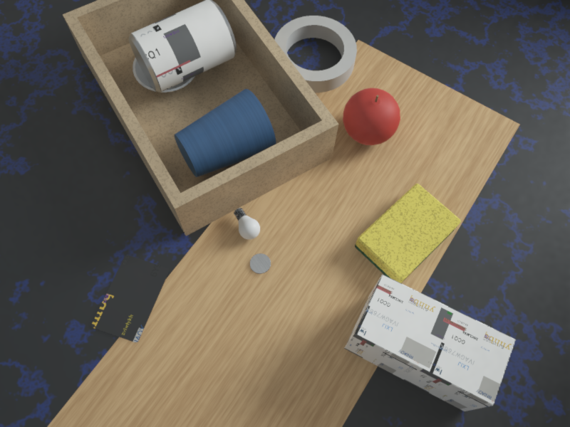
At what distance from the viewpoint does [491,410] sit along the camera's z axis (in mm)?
537

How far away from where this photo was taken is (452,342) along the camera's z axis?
487 millimetres

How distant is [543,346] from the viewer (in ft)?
1.852

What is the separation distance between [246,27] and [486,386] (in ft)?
1.583

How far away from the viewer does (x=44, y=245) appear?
1.969 ft

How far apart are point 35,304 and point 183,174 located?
21.6cm

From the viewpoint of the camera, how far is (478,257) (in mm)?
604

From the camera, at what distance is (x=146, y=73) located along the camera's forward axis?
0.642 metres

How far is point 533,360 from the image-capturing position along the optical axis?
0.559 m

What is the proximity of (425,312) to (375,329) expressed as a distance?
51 mm

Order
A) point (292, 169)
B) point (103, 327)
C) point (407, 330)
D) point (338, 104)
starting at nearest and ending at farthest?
point (407, 330) → point (103, 327) → point (292, 169) → point (338, 104)

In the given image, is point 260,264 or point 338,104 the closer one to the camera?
point 260,264

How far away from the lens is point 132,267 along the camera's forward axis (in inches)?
23.24

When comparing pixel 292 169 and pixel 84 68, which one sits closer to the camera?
pixel 292 169

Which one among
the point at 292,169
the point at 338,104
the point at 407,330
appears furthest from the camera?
the point at 338,104

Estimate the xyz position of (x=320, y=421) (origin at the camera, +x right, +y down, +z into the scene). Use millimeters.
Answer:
(36, 208, 530)

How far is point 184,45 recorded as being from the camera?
61.1 cm

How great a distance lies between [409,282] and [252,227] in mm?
184

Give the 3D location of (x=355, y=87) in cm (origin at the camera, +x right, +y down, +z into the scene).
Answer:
(9.3, -16.6, 69.7)

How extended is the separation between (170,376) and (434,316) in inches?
10.65

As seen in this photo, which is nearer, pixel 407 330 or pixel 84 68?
pixel 407 330

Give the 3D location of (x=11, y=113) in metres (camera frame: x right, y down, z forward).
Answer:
(-0.345, -0.126, 0.671)

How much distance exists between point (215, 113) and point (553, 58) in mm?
472
